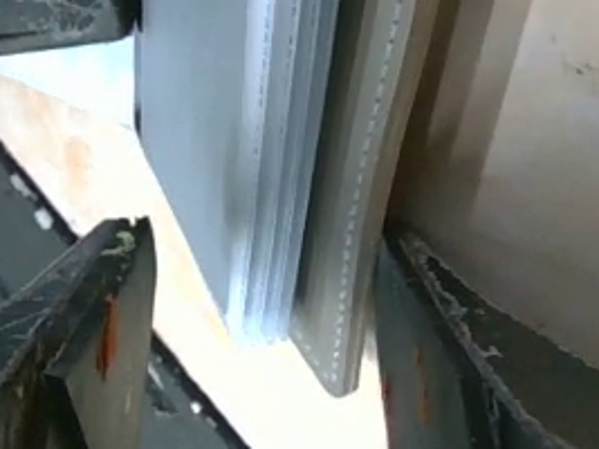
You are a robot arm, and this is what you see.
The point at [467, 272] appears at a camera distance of 14.2 centimetres.
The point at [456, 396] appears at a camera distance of 8.7 centimetres.
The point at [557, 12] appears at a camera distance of 10.9 centimetres.
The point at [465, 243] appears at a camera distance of 13.9 centimetres.
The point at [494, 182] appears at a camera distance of 12.9 centimetres.
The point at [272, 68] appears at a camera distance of 12.5 centimetres.
